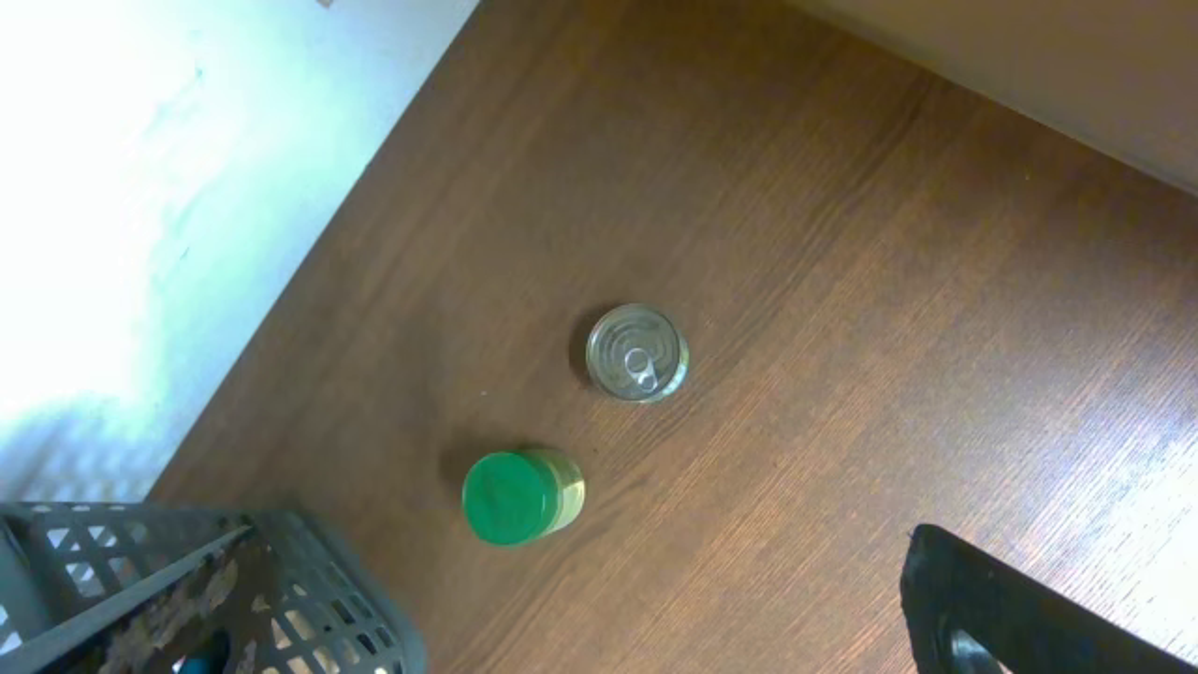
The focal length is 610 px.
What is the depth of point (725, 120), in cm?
50.0
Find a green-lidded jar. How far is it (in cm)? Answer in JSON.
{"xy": [526, 487], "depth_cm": 42.2}
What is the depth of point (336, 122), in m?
0.56
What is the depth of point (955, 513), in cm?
40.8
